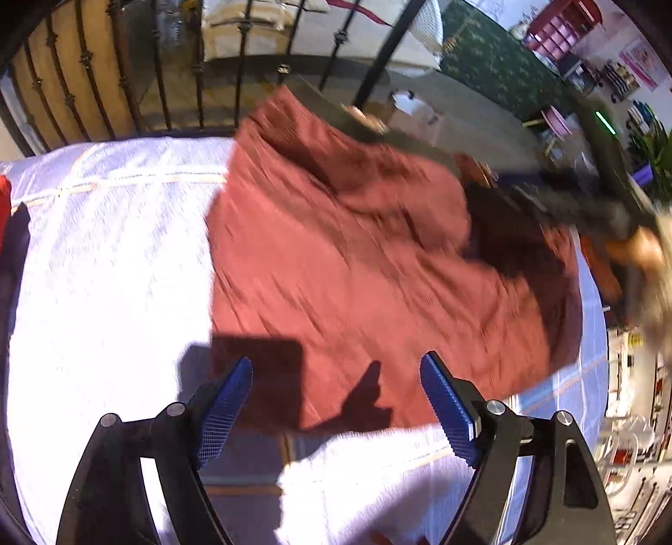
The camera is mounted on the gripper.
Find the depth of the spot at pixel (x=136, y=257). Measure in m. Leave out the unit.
0.197
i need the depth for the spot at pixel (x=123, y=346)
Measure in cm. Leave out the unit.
17.1
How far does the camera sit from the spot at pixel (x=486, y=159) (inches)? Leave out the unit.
50.2
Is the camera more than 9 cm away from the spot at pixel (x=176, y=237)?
yes
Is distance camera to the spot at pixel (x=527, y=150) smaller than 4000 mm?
yes
